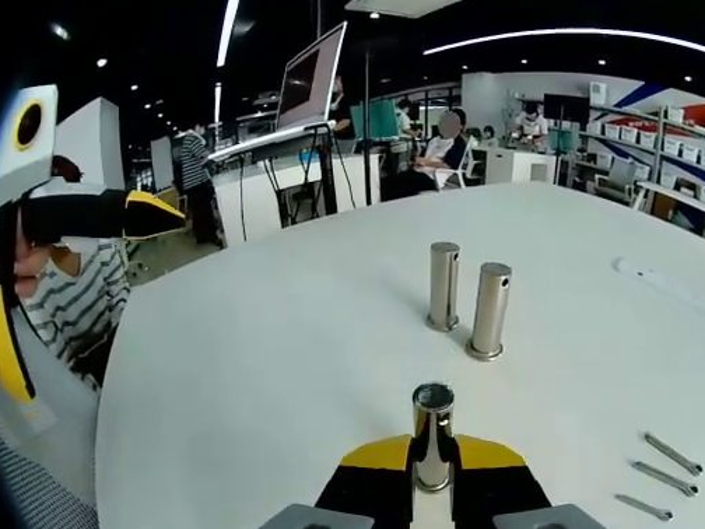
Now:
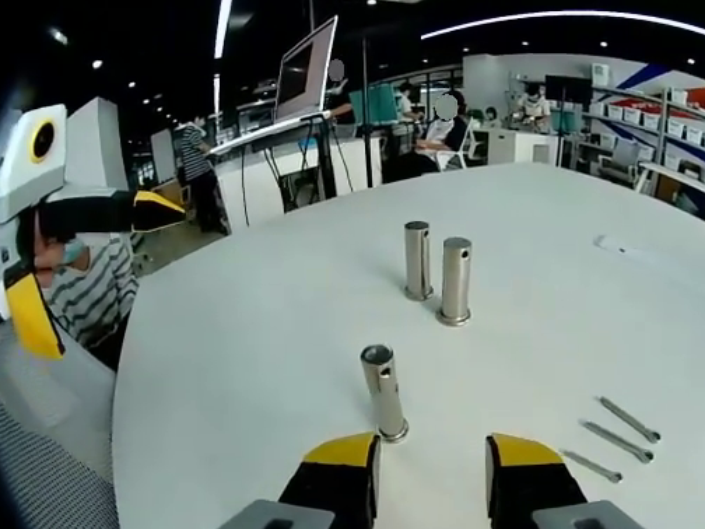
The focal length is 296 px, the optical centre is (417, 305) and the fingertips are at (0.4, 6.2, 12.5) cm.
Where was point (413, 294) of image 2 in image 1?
[436, 323]
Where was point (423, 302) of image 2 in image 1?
[448, 333]
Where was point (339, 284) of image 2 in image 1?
[351, 308]
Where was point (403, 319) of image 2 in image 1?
[428, 351]
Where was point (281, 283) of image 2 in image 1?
[286, 303]
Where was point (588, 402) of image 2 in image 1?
[632, 439]
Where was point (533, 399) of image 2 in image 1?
[579, 440]
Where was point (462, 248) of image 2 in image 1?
[502, 275]
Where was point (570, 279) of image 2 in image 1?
[596, 305]
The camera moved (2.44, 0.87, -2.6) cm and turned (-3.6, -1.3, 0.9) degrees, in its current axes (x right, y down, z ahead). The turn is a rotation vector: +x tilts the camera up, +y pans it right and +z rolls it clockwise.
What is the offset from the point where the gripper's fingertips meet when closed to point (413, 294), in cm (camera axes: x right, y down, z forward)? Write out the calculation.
Same point in image 1: (436, 323)
Lens distortion: small
Without the rotation = (436, 323) rotated by (3.6, 1.3, -0.9) degrees = (443, 304)
Disparity in x = 443 − 413 = 30 px
Pixels from centre = 443 − 417 = 26 px
Depth = (focal length × move right − pixels from centre × move ahead) ÷ disparity = (296 × 2.44 − 26 × (-2.6)) ÷ 30 = (722.24 − (-67.6)) ÷ 30 = 789.84 ÷ 30 = 26.3 cm
Right of the camera = (x − centre x) × depth ÷ focal length = (413 − 417) × 26.3 ÷ 296 = -0.4 cm
Down from the camera = (y − centre y) × depth ÷ focal length = (294 − 305) × 26.3 ÷ 296 = -1.0 cm
Offset = (right, down, depth) − fingertips = (-0.4, -1.0, 26.3) − (0.4, 6.2, 12.5) = (-0.8, -7.2, 13.8) cm
Between the fingers? no
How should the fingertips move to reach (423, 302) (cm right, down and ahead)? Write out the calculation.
Same point in image 1: (448, 333)
Lens distortion: small
Without the rotation = (448, 333) rotated by (3.6, 1.3, -0.9) degrees = (455, 314)
Disparity in x = 455 − 423 = 32 px
Pixels from centre = 455 − 417 = 38 px
Depth = (focal length × move right − pixels from centre × move ahead) ÷ disparity = (296 × 2.44 − 38 × (-2.6)) ÷ 32 = (722.24 − (-98.8)) ÷ 32 = 821.04 ÷ 32 = 25.7 cm
Right of the camera = (x − centre x) × depth ÷ focal length = (423 − 417) × 25.7 ÷ 296 = 0.5 cm
Down from the camera = (y − centre y) × depth ÷ focal length = (302 − 305) × 25.7 ÷ 296 = -0.3 cm
Offset = (right, down, depth) − fingertips = (0.5, -0.3, 25.7) − (0.4, 6.2, 12.5) = (0.1, -6.5, 13.2) cm
Between the fingers? no
